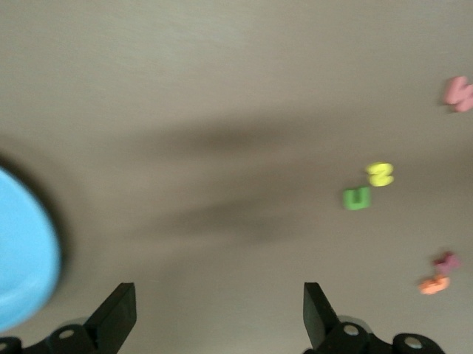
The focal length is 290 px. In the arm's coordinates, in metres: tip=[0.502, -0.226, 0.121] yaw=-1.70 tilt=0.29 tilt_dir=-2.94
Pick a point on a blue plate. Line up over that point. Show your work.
Blue plate: pixel (30, 248)
Going straight down, the gripper lands at: (215, 197)
Offset right in the image: about -0.181 m
Offset up in the image: about -0.039 m
Image right, in the arm's axes = (cos(yaw), sin(yaw)) = (cos(-1.70), sin(-1.70)) = (-0.129, -0.992)
Image up, in the arm's axes = (-sin(yaw), cos(yaw)) = (0.992, -0.129)
Move = offset right * image right + offset up * image up = -0.181 * (-0.129, -0.992) + (-0.039) * (0.992, -0.129) = (-0.015, 0.185) m
Target = tip + move = (0.502, -0.226) + (-0.015, 0.185) = (0.487, -0.041) m
Length of the move = sqrt((-0.015)^2 + 0.185^2) = 0.186 m
Lined up before the move (within 0.02 m)? 0.186 >= 0.02, so no
